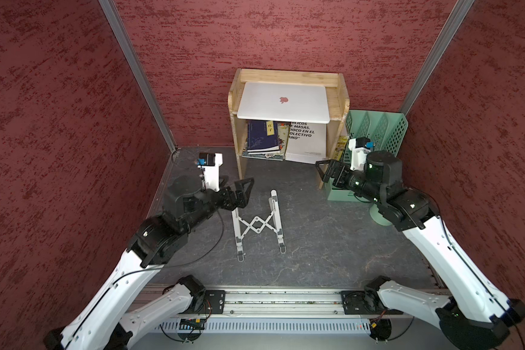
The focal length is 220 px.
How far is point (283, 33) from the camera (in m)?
0.807
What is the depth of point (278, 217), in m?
0.884
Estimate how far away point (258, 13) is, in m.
0.760
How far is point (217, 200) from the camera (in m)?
0.514
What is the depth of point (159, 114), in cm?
107.0
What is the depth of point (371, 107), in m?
1.070
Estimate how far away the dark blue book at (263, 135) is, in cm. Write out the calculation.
Opposite edges: (247, 135), (279, 135)
True span ~ 13.9 cm
Span in pixels = 279 - 247 = 32 px
Depth = focal length * true span / span in pixels = 220 * 13.9 / 32 = 95.6 cm
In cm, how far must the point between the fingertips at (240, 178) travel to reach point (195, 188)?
20.4
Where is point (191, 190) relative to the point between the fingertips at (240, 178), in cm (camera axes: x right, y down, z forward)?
-6.7, 1.3, -19.9
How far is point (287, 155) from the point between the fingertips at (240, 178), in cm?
32.2
